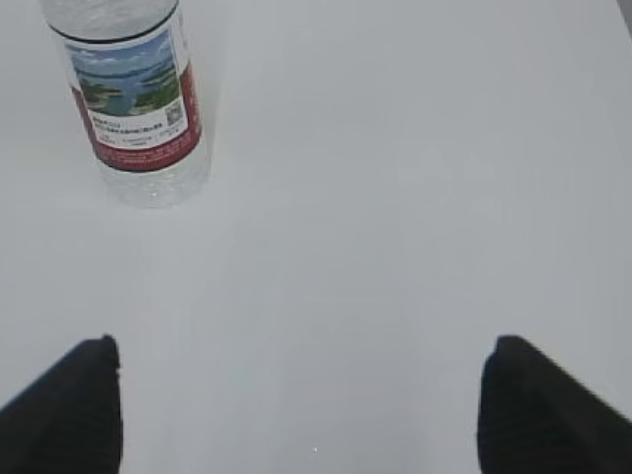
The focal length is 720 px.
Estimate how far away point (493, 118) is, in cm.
46.7
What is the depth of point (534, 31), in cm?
52.1
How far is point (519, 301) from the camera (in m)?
0.39
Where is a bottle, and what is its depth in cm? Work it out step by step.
Position in the image: (123, 62)
Opposite edges: (60, 52), (184, 28)
Size in the image = √((184 − 60)² + (52 − 28)²) = 126 px
True size ≈ 5.8 cm
Distance = focal length × true size / size in the image = 720 × 5.8 / 126 = 33.1 cm
